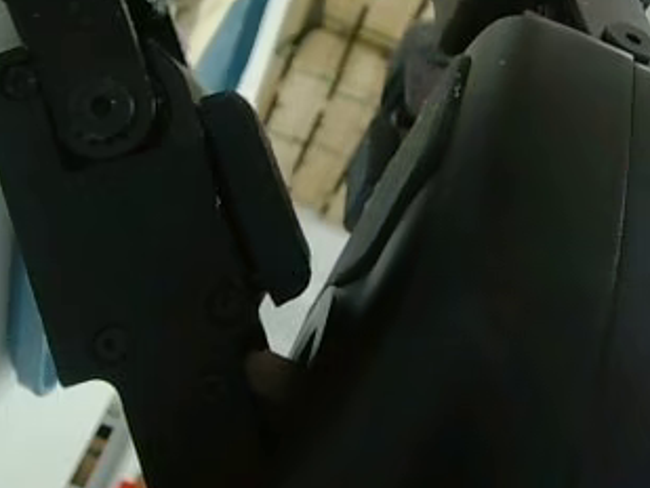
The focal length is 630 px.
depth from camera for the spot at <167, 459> 7.7 cm
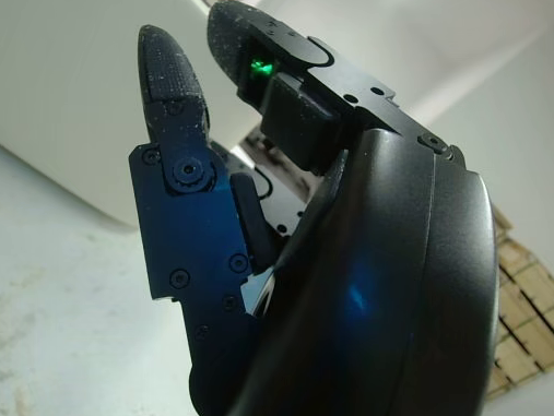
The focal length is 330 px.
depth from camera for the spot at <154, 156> 7.8 cm
